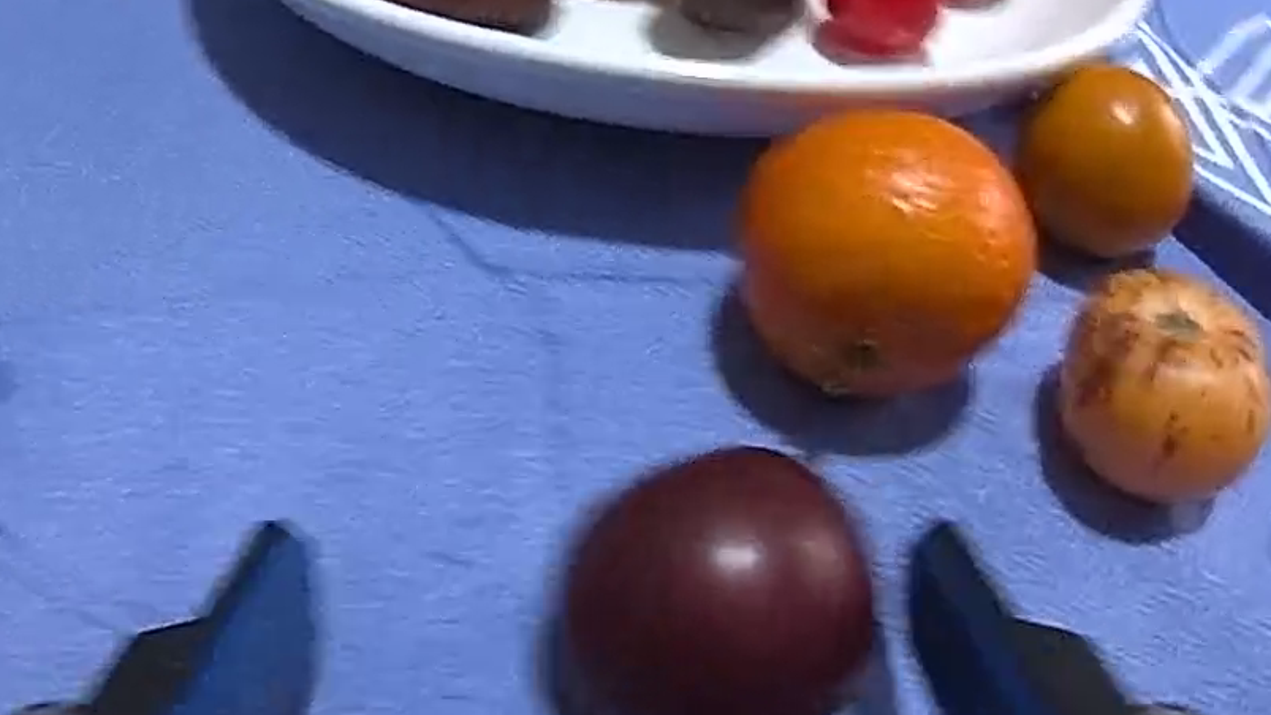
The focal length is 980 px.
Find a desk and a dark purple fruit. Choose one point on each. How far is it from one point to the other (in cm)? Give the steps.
Desk: pixel (65, 261), depth ≈ 16.6 cm
Dark purple fruit: pixel (717, 605), depth ≈ 9.7 cm
Gap in the image plane ≈ 12.1 cm
Depth gap = 16.6 - 9.7 = 6.9 cm
Total distance = √(gap in the image plane² + depth gap²) = √(12.1² + 6.9²) = 13.9 cm
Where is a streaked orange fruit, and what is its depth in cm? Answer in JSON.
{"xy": [1165, 380], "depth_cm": 12.8}
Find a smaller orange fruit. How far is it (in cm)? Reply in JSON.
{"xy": [1104, 157], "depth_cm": 16.3}
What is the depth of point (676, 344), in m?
0.161
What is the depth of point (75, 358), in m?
0.152
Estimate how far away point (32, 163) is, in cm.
18.3
